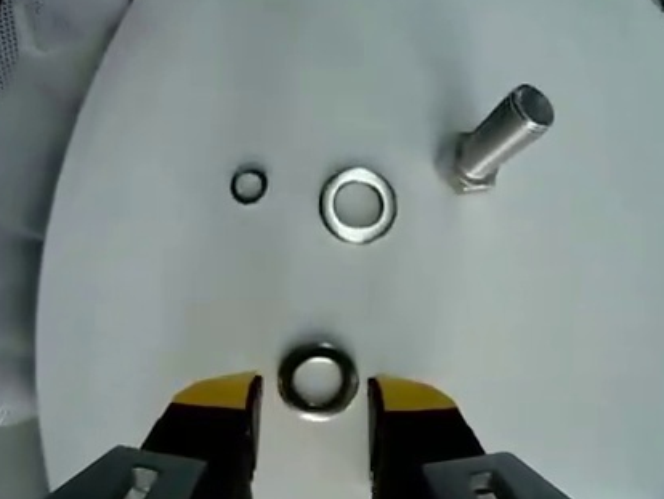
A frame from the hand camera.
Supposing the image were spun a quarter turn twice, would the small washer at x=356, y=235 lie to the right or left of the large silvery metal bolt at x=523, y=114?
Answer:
right
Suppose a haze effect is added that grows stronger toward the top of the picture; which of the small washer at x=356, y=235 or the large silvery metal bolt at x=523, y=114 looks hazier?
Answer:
the large silvery metal bolt
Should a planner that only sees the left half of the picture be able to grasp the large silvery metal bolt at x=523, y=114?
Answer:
no
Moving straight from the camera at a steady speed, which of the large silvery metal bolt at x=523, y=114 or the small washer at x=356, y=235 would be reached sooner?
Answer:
the large silvery metal bolt
